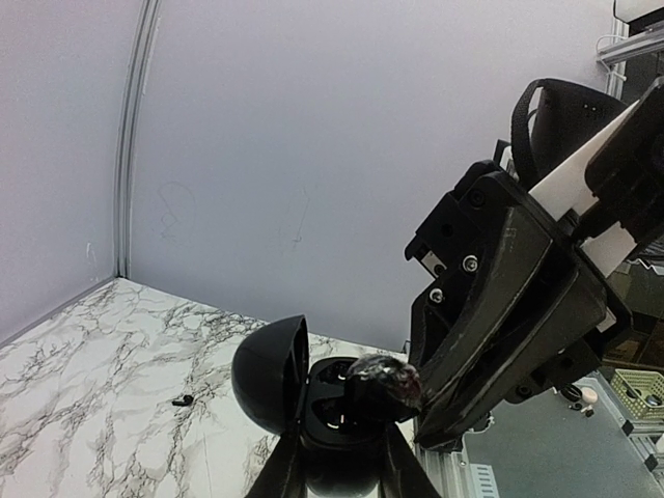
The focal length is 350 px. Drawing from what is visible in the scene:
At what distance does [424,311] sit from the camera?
13.9 centimetres

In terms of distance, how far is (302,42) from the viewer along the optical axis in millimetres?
601

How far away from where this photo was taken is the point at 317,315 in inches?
30.22

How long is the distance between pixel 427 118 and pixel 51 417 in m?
0.797

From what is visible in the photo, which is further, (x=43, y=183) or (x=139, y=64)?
(x=139, y=64)

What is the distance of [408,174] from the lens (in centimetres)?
65.6

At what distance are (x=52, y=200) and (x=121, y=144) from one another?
0.746 feet

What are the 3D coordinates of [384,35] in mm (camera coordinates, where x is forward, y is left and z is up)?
(579, -88, 423)

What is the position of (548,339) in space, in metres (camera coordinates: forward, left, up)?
(0.092, -0.064, -0.026)

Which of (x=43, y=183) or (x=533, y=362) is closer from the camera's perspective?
(x=533, y=362)

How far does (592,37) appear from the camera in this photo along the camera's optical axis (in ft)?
1.660

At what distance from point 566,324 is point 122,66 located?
0.873 m

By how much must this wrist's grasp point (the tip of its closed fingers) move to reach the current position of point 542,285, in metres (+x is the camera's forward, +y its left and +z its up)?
(0.024, -0.076, 0.042)

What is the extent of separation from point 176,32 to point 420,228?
780 millimetres

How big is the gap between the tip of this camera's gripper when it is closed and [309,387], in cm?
1.8

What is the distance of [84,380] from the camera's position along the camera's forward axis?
16.52 inches

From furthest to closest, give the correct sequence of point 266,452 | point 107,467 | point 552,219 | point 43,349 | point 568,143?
point 43,349
point 266,452
point 107,467
point 568,143
point 552,219

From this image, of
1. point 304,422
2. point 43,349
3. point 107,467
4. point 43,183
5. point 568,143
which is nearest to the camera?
point 304,422

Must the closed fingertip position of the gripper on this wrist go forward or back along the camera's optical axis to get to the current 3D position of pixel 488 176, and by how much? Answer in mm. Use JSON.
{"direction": "forward", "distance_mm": 32}

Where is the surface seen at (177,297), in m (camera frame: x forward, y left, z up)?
(0.732, 0.363, -0.093)

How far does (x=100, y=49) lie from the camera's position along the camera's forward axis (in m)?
0.515

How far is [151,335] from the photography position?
1.888 feet

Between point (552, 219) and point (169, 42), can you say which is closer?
point (552, 219)

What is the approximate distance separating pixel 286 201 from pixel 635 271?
292.4 centimetres

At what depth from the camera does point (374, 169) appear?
662 mm

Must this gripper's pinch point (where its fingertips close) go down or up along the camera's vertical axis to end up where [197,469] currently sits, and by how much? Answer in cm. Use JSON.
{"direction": "down", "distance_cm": 20.8}

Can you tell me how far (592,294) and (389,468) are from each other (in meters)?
0.091
